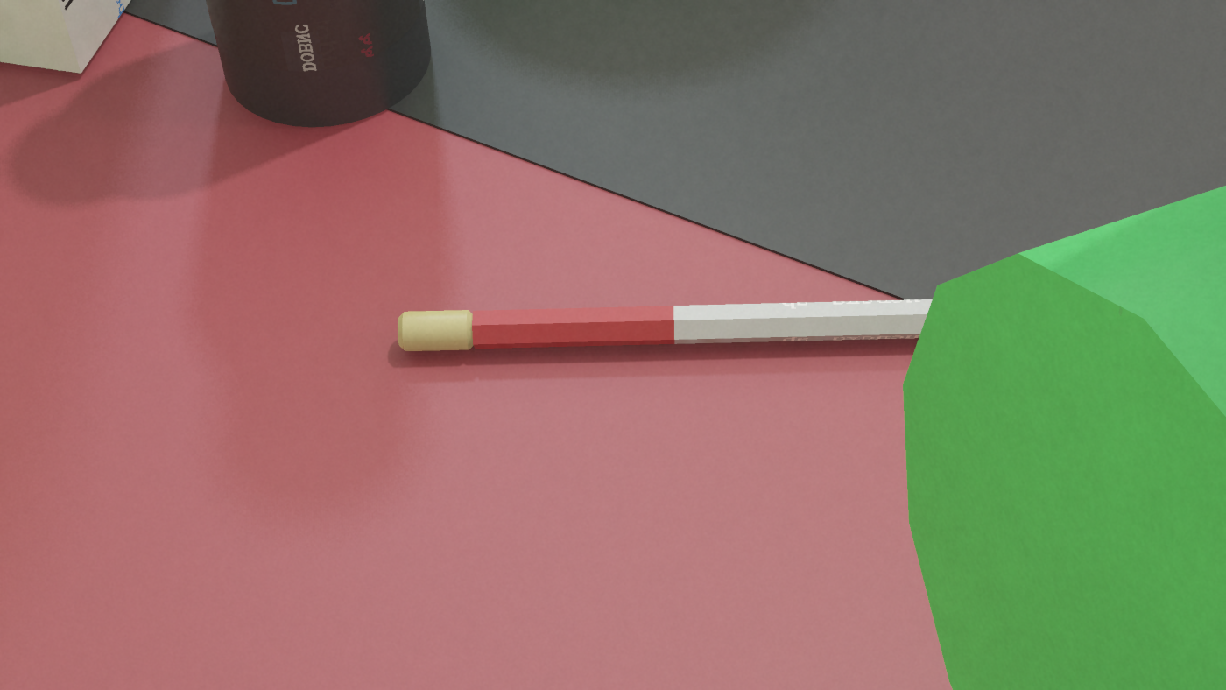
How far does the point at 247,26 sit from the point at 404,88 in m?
0.037

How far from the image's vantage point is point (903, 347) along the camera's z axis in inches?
13.70

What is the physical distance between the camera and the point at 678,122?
392 millimetres

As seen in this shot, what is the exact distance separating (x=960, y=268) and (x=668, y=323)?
0.059 metres

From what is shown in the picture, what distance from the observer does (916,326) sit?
0.344m

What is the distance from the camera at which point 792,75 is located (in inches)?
15.76

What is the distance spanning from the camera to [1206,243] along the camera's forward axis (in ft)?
0.495

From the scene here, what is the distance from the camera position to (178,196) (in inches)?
15.08

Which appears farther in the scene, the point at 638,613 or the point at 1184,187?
the point at 1184,187

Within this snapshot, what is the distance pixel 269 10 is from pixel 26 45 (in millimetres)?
67

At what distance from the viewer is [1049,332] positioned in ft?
0.511

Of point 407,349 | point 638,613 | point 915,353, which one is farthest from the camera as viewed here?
point 407,349

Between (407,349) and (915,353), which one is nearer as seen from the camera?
(915,353)

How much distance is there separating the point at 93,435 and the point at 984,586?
203 mm

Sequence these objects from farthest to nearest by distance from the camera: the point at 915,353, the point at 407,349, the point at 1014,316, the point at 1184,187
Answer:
the point at 1184,187, the point at 407,349, the point at 915,353, the point at 1014,316

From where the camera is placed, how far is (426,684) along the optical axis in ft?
0.994

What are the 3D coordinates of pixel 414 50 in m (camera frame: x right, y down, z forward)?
(-0.042, -0.062, 0.397)

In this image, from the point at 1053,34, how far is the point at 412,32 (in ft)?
0.450

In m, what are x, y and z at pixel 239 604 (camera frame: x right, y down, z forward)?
(-0.062, 0.043, 0.315)

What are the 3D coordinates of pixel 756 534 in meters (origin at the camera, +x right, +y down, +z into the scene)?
(0.024, 0.032, 0.320)

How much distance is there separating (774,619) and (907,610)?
0.072 feet

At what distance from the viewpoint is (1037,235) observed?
0.365 meters
